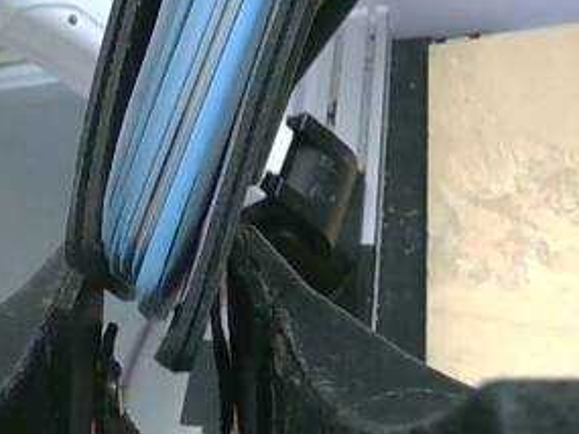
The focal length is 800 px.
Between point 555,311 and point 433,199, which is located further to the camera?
point 433,199

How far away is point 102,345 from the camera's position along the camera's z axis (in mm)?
126

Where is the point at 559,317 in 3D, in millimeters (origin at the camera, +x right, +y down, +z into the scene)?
(173, 64, 555)

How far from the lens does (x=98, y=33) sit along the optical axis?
0.418 m

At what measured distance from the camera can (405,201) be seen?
2.114 feet

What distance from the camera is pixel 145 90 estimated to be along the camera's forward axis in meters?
0.098

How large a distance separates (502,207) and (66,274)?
536mm

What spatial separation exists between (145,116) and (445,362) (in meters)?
0.487

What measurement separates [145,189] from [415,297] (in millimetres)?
512

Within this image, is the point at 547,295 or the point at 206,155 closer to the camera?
the point at 206,155

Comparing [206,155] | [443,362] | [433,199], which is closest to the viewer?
[206,155]

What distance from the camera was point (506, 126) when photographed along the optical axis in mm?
656

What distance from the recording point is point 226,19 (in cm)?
9.9

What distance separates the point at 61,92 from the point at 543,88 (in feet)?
1.557

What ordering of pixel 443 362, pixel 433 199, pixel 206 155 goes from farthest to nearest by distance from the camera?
pixel 433 199 → pixel 443 362 → pixel 206 155

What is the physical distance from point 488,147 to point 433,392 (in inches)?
23.44

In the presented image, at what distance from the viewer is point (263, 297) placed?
0.348ft

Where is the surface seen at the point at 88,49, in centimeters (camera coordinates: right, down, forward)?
(-10.9, -9.0, 41.7)

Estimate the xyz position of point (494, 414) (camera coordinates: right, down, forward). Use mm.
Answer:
(9, 8, 37)

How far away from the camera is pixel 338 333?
0.095m

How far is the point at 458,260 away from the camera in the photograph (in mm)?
599

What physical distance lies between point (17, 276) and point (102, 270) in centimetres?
62.7
